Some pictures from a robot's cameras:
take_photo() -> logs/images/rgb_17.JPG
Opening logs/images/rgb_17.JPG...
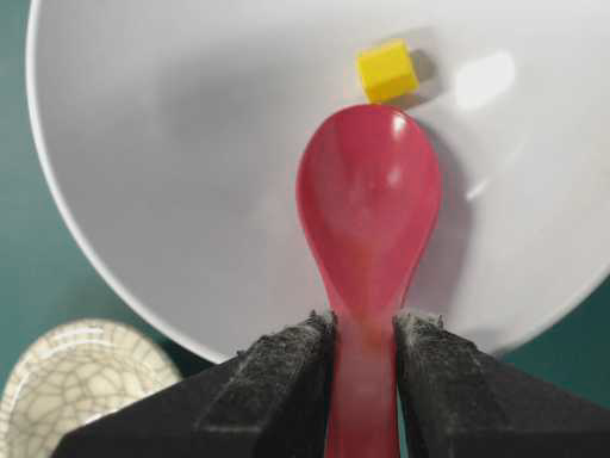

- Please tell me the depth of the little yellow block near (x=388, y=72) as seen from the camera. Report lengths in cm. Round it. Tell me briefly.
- Around 21 cm.
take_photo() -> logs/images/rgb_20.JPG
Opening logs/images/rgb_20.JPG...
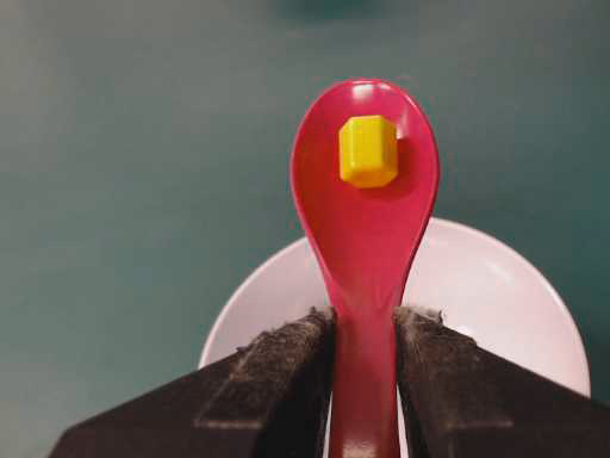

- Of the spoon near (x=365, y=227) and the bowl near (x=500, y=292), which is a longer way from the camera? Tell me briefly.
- That's the bowl.
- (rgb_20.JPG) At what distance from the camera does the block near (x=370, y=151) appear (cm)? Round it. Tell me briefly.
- The depth is 15 cm.
